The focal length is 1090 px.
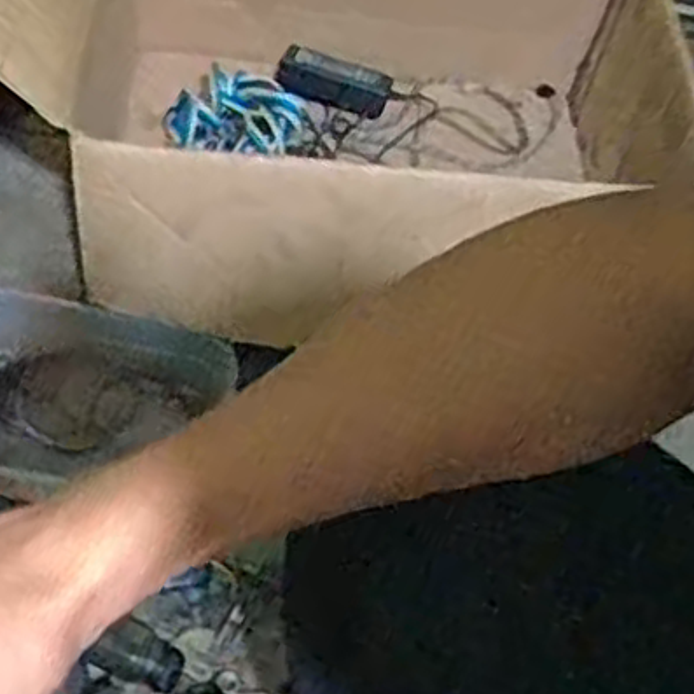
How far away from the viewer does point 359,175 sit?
78.6cm

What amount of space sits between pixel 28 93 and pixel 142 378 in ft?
0.85

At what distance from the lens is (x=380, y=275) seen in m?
0.83

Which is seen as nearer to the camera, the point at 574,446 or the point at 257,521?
the point at 257,521

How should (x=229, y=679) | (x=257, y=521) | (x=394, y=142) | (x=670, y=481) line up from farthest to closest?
(x=394, y=142), (x=229, y=679), (x=670, y=481), (x=257, y=521)

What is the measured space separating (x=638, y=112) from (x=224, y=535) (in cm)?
82.4

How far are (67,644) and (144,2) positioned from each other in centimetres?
91.2

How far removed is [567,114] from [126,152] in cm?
53.8

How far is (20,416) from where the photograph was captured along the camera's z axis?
0.88 metres

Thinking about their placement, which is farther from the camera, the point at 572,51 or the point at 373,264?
the point at 572,51

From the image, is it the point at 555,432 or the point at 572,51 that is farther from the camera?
the point at 572,51

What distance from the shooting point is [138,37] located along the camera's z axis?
1113 mm

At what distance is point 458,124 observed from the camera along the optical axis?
1.11 m

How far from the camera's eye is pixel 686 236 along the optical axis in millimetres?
373

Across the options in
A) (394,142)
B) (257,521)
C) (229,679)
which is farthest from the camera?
(394,142)

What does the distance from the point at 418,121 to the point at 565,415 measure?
0.78 metres

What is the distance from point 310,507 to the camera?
33.8 cm

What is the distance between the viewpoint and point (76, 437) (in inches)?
34.43

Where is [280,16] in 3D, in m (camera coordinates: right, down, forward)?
(-0.067, -0.333, 1.097)

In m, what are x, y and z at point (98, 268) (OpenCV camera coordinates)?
(-0.199, -0.063, 0.860)

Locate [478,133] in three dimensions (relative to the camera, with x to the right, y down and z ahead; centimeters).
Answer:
(12.9, -21.3, 111.2)

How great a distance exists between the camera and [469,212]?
0.81 m

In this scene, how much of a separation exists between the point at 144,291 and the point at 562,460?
1.797 feet
